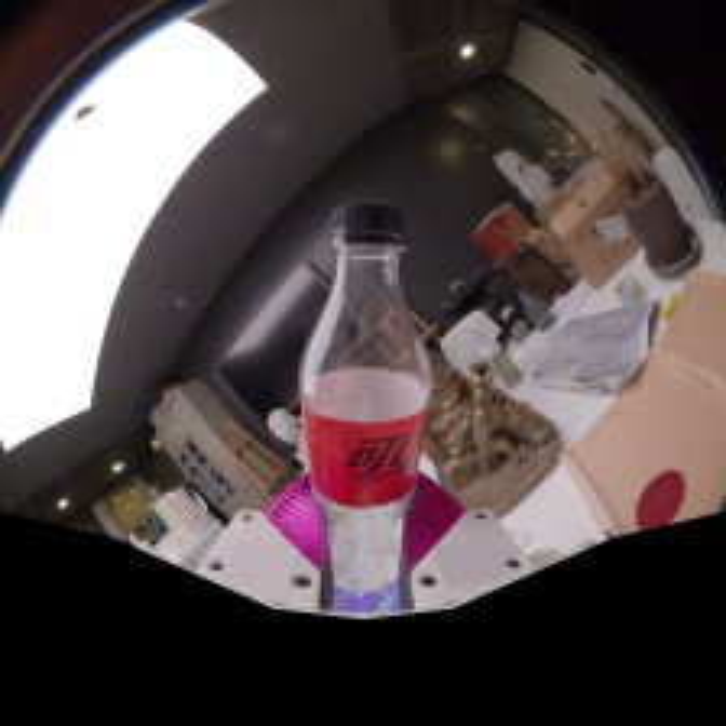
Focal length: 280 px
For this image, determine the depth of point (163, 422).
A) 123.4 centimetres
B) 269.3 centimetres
B
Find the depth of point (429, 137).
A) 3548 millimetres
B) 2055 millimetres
B
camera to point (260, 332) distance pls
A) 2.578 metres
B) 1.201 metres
A
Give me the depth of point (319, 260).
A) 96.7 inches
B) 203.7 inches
A
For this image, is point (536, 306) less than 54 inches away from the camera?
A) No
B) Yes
B
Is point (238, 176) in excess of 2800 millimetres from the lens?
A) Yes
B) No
B
